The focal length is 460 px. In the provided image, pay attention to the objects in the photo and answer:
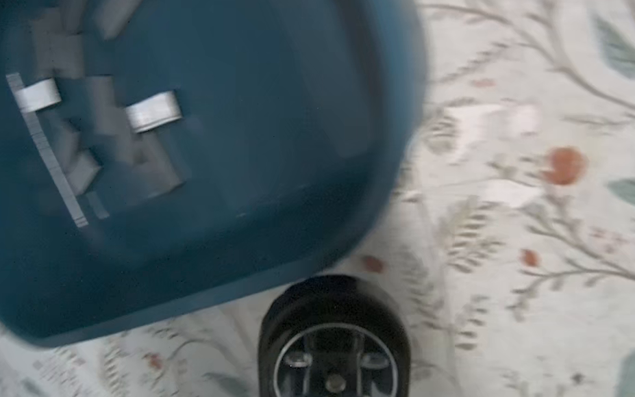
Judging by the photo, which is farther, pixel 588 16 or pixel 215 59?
pixel 215 59

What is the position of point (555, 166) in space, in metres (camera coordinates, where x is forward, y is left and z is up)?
(0.149, -0.077, 0.010)

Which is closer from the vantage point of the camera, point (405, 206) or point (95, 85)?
point (405, 206)

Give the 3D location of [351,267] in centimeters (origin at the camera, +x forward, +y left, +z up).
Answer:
(19.8, -1.5, -2.8)

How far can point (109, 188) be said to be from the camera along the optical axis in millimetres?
251

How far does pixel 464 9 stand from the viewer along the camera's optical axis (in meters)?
0.15

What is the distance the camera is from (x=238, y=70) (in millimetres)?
191

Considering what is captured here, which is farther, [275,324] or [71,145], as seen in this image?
[71,145]

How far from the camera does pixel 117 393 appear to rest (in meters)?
0.32

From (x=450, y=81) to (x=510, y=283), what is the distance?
7.2cm

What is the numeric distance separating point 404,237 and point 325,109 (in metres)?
0.06

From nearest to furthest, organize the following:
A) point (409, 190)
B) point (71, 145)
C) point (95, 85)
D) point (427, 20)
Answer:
point (427, 20), point (409, 190), point (95, 85), point (71, 145)

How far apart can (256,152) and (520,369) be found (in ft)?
0.44

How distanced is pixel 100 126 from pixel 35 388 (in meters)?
0.26

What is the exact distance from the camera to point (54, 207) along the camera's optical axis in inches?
10.22

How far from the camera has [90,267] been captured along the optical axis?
253 mm

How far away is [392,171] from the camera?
105 mm

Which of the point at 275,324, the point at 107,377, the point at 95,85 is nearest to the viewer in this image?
the point at 275,324

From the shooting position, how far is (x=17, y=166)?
25.2 centimetres

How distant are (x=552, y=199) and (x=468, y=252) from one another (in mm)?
34

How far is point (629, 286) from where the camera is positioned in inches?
5.86

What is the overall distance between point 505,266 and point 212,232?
13.0cm

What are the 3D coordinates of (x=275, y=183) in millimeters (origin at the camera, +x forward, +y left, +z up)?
(200, 18, 6)
